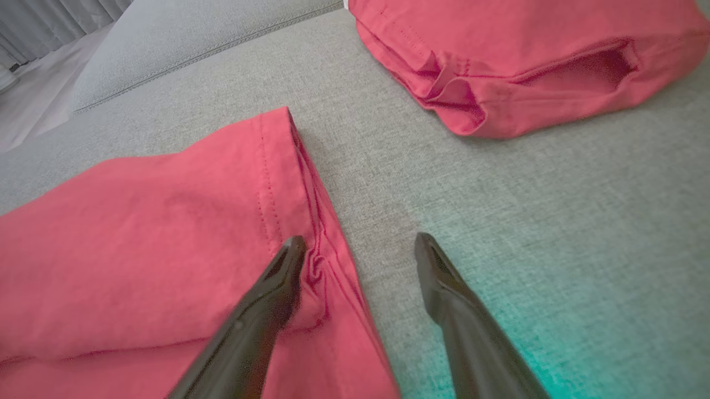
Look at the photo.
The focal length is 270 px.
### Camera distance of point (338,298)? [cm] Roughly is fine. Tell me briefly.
Approximately 9 cm.

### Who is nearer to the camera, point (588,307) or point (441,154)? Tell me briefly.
Point (588,307) is nearer the lens.

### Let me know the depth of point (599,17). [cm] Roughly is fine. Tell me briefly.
The depth is 12 cm.

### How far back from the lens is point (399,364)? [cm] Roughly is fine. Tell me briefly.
Estimated at 8 cm.

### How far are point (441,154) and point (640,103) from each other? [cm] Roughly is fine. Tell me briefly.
roughly 9 cm

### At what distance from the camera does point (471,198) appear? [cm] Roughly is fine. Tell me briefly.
That's 11 cm.

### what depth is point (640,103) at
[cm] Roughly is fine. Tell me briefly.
It's 12 cm away.

